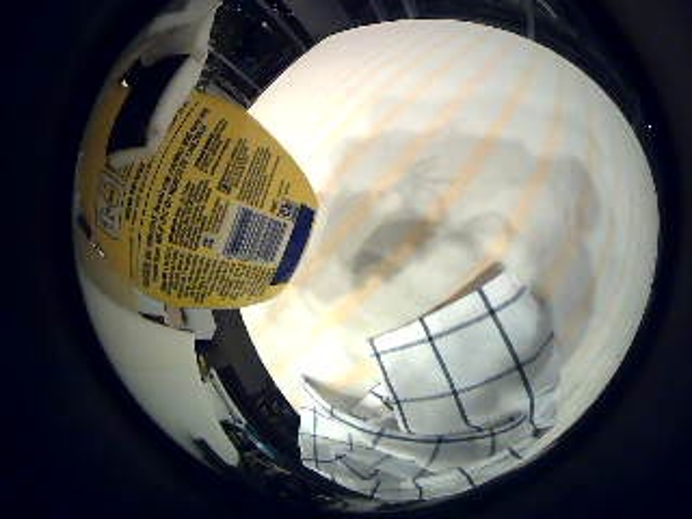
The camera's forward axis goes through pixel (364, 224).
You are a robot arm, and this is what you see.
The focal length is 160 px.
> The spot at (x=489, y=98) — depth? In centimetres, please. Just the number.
16.1
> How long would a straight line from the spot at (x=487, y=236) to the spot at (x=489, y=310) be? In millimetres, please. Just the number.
64
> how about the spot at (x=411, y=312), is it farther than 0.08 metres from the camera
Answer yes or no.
yes
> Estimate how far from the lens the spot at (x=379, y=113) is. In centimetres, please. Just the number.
22.7
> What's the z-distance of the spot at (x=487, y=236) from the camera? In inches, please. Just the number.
4.9
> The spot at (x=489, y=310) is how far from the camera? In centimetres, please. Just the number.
9.1
